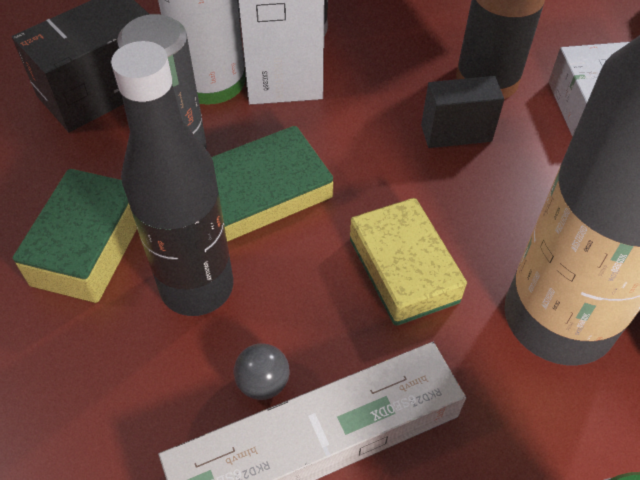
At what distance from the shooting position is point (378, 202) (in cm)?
63.1

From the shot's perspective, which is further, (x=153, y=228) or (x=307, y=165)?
(x=307, y=165)

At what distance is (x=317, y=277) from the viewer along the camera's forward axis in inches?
23.05

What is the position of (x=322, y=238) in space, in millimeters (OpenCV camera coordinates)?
(2, -1, 608)

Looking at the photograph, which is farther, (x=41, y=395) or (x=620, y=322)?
(x=41, y=395)

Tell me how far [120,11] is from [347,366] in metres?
0.388

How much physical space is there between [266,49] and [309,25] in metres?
0.045

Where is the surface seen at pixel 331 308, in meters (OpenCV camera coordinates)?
(0.009, 0.054, 0.569)

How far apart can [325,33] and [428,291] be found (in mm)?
345

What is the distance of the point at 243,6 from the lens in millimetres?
608

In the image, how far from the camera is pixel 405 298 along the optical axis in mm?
539

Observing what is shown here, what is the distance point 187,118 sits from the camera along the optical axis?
0.605 m

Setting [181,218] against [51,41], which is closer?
[181,218]

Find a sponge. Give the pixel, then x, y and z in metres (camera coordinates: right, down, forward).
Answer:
(78,237), at (-0.187, -0.002, 0.557)

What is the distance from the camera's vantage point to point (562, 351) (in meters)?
0.526

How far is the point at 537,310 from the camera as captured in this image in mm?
510

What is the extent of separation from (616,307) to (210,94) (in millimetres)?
413

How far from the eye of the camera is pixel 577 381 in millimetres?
534
